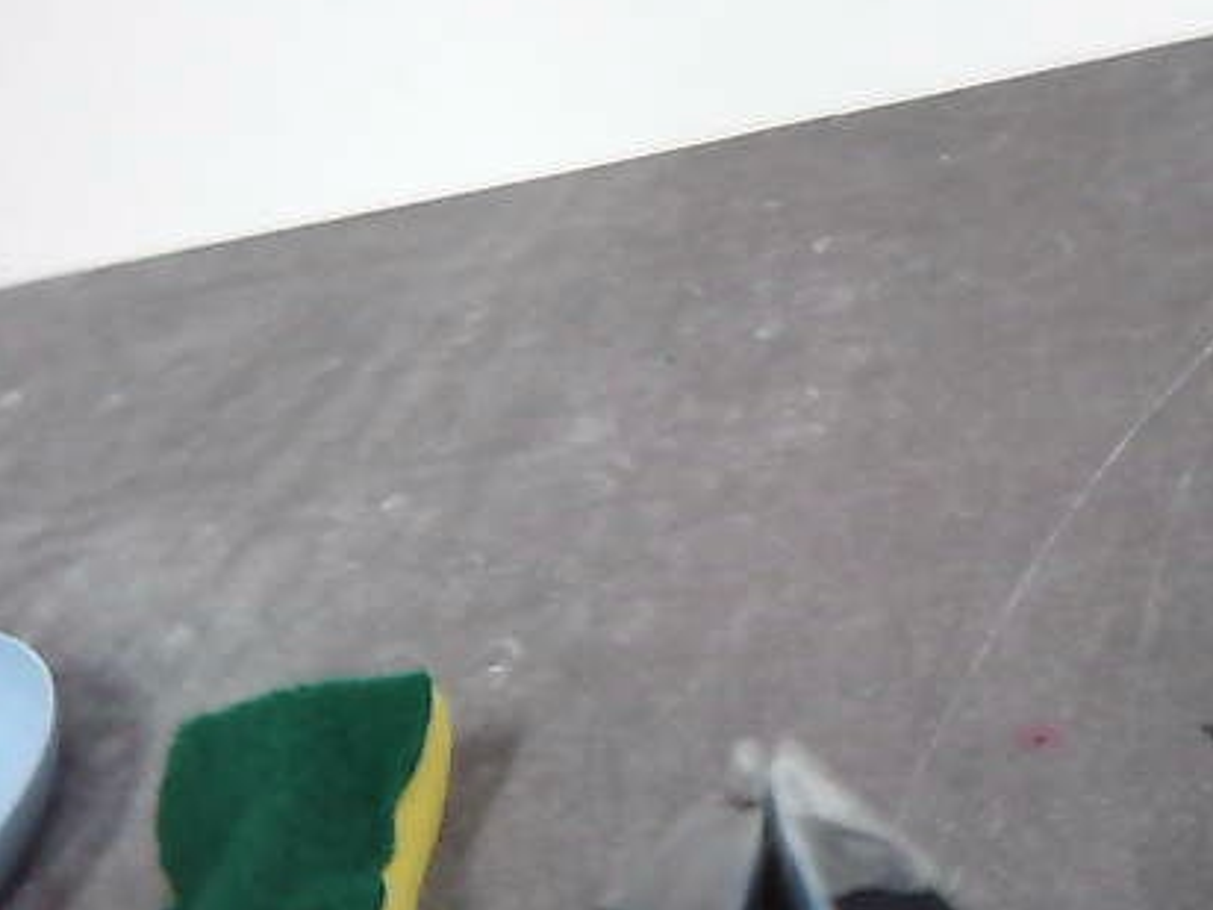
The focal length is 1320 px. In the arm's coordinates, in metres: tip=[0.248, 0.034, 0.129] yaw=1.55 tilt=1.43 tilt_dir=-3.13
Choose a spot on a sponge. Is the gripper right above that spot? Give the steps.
Sponge: at (307, 793)
Where the gripper would land: below the picture
Error right in the picture ≈ -0.123 m
Error up in the picture ≈ 0.125 m
Picture right, in the arm's axes = (cos(yaw), sin(yaw)) = (cos(1.55), sin(1.55)) = (0.021, 1.000)
Picture up, in the arm's axes = (-sin(yaw), cos(yaw)) = (-1.000, 0.021)
Move = error right × picture right + error up × picture up = -0.123 × (0.021, 1.000) + 0.125 × (-1.000, 0.021) = (-0.128, -0.120) m
Goal = tip + move = (0.248, 0.034) + (-0.128, -0.120) = (0.120, -0.086) m
Distance to move = √((-0.128)² + (-0.120)²) = 0.175 m
Lined up (within 0.02 m)? 0.175 ≥ 0.02, so no
